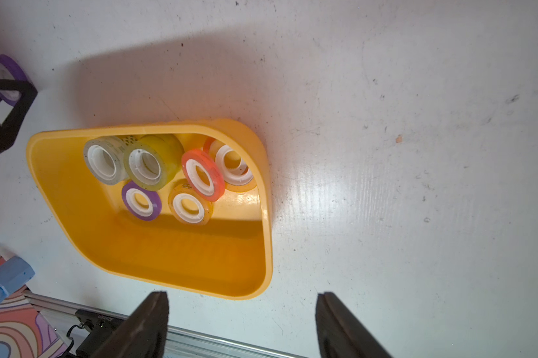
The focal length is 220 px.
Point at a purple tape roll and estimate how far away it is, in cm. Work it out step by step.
Pixel: (144, 212)
Edges: (121, 193), (160, 211)
Size in the image = sqrt((160 - 121)**2 + (211 - 193)**2) = 43 px
True size ~ 5.4 cm
Distance from the camera = focal length * true size / size in the image = 220 * 5.4 / 43 = 27.6 cm
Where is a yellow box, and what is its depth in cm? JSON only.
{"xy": [214, 259], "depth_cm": 25.7}
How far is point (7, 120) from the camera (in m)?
0.240
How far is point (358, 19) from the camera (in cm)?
14.9
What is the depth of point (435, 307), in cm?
23.3
